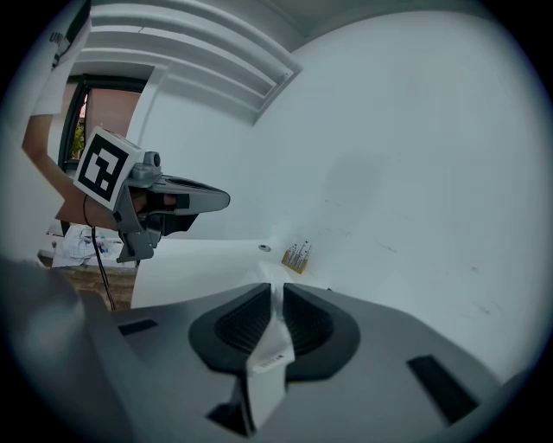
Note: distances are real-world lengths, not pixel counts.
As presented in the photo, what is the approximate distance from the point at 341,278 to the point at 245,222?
2.388ft

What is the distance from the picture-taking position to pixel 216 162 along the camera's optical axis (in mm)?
954

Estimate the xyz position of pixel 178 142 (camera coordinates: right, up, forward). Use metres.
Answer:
(-0.745, 0.581, 0.752)

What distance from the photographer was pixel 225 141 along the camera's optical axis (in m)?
0.943

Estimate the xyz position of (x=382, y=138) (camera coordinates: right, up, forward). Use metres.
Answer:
(0.352, 0.277, 0.327)

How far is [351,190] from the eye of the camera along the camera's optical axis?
0.418m

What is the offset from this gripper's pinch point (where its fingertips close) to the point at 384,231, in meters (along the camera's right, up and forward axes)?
(0.329, 0.018, 0.222)

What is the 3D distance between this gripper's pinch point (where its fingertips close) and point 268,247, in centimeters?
54.6

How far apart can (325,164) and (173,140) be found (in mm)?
1064

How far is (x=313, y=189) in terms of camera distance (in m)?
0.541

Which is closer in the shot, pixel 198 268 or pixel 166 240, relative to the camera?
pixel 198 268

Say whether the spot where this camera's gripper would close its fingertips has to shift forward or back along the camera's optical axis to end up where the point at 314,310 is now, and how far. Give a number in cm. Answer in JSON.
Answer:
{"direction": "back", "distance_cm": 3.8}

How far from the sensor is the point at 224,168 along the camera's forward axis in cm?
100.2

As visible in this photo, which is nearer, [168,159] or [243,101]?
[168,159]

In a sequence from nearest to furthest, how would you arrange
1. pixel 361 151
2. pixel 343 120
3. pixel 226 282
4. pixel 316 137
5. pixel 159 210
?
pixel 159 210
pixel 226 282
pixel 361 151
pixel 343 120
pixel 316 137

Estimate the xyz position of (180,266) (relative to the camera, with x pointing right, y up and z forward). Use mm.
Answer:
(-301, -142, 335)

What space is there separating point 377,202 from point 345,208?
0.362 ft

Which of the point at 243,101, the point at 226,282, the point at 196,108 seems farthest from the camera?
the point at 243,101

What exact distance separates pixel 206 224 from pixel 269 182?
25.77 inches

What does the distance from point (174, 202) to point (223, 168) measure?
1018mm

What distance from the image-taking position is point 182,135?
751 mm

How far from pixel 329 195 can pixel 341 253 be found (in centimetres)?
22.5

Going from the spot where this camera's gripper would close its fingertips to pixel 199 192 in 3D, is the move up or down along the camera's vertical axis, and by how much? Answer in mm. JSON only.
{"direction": "up", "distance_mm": 86}

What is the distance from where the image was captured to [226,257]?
46.7 centimetres

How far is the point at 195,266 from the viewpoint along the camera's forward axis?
0.363 meters

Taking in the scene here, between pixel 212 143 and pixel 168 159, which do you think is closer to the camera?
pixel 168 159

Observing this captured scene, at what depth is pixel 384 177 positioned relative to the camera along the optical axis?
0.333 metres
